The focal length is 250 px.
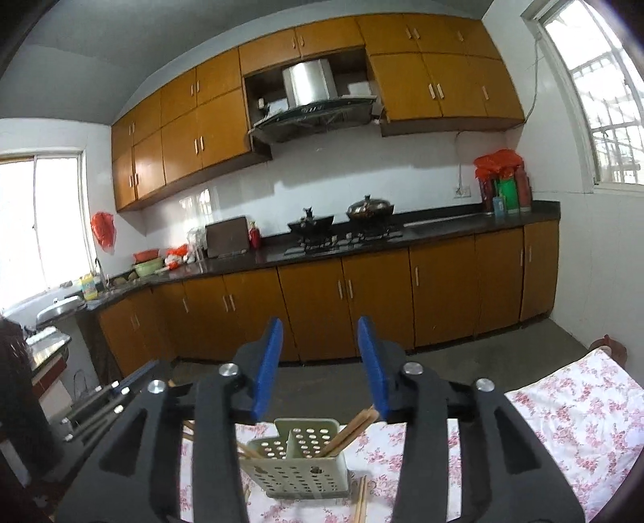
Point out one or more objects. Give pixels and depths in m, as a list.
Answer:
- pale green perforated holder [298,463]: 0.203 m

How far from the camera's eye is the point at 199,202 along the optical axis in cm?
205.0

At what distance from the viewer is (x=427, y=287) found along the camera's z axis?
1.329 m

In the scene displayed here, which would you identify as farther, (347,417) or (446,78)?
(446,78)

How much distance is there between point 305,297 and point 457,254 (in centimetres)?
92.9

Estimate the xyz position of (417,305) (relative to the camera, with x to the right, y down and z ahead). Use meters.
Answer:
(0.571, 0.251, 1.363)

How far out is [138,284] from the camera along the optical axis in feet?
5.369

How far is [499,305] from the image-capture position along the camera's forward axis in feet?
4.184

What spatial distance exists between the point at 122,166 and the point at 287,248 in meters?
1.870

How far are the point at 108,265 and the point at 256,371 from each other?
2.529 metres

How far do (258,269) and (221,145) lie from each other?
36.61 inches

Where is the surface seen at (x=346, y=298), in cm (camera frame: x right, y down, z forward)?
(15.2, 20.6, 141.6)

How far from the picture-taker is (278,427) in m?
0.268

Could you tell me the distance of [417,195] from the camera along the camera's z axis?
174.6cm

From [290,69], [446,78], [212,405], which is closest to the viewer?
[212,405]

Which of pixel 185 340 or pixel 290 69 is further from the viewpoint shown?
pixel 185 340

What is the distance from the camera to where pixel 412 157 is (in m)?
1.687

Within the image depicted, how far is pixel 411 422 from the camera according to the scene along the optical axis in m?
0.054
